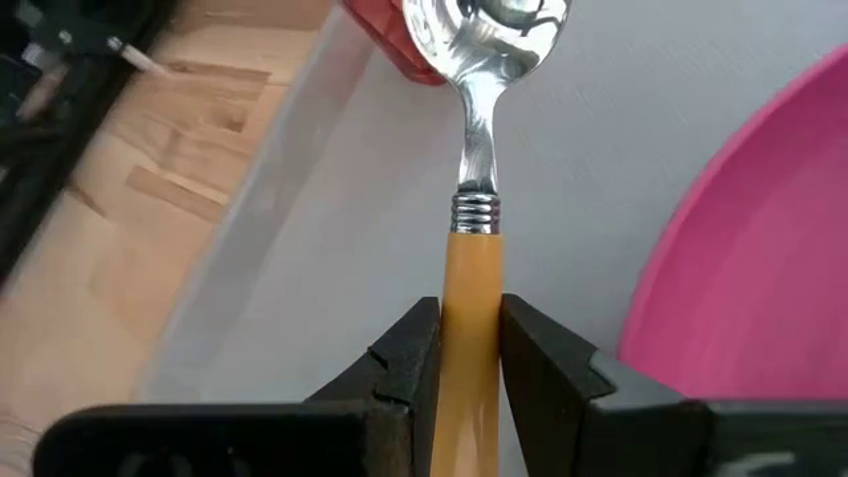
1. how far the spoon from gripper fingers
Reply in plain English.
The fingertips are 6.7 cm from the spoon.
